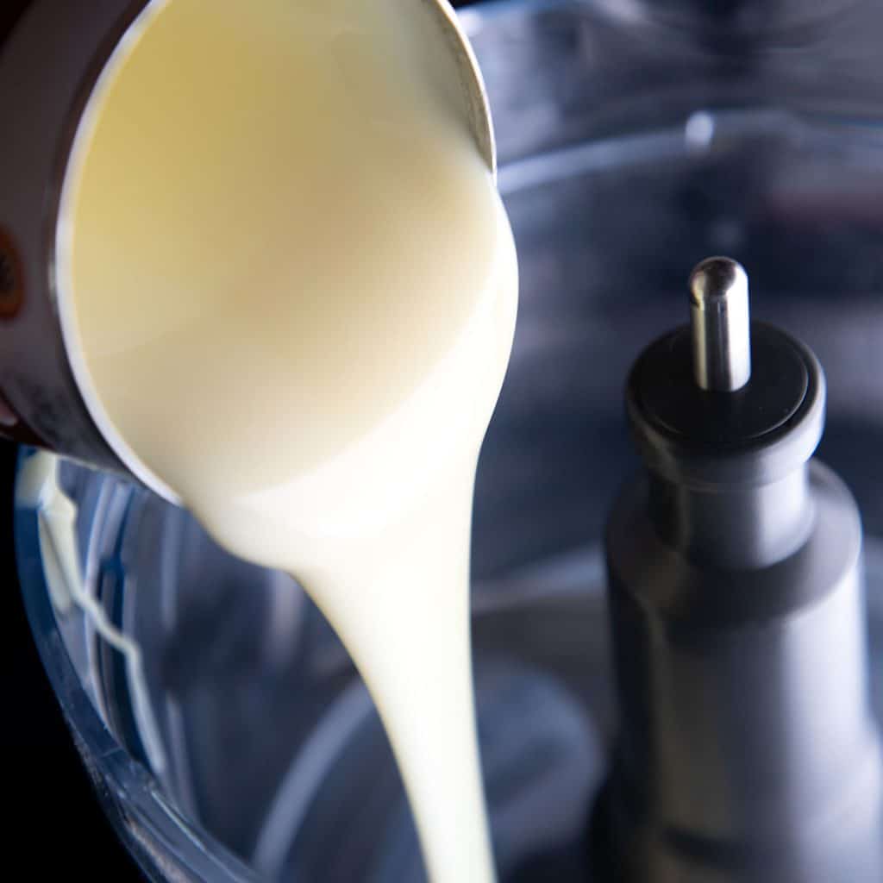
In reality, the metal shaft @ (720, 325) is 9 mm wide.
